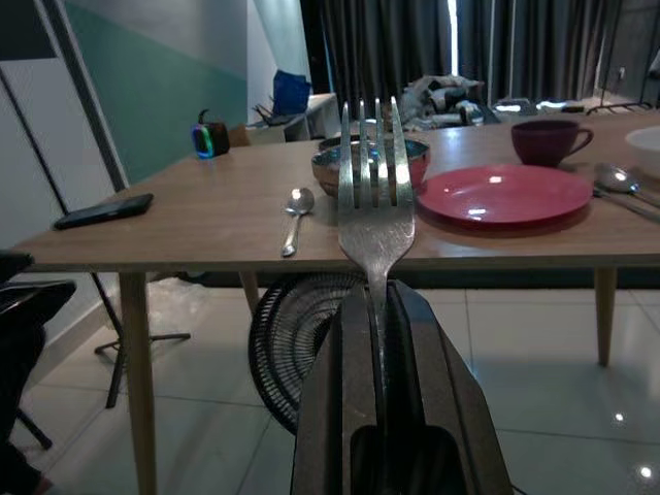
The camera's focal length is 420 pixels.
How far into the scene is pixel x=386, y=174, counting from the camera in centimeters? -> Roughly 12.6 centimetres from the viewpoint.
Give me the depth of the metal fork near x=376, y=233. (Unit: centimeters) -> It's roughly 12.4 centimetres from the lens.
how far is it pixel x=625, y=159 to the metal fork near x=376, y=233
(Unit: centimeters) -> They're about 64.3 centimetres apart.
Of pixel x=142, y=343 and pixel x=284, y=202, which is a longer way from the camera? -> Pixel x=142, y=343 is the farther one.
Which would the camera see as farther away: pixel x=359, y=325 or pixel x=273, y=410? -> Pixel x=273, y=410 is further away.
More than 110 centimetres between the camera and pixel x=263, y=222? (yes/no) -> No
Straight-line distance, pixel x=284, y=202 to pixel x=263, y=222 in centimeters? -> That's roughly 7.5 centimetres.
camera to pixel x=625, y=159 distance pls
(Unit: centimeters) -> Maybe 60.3 centimetres.
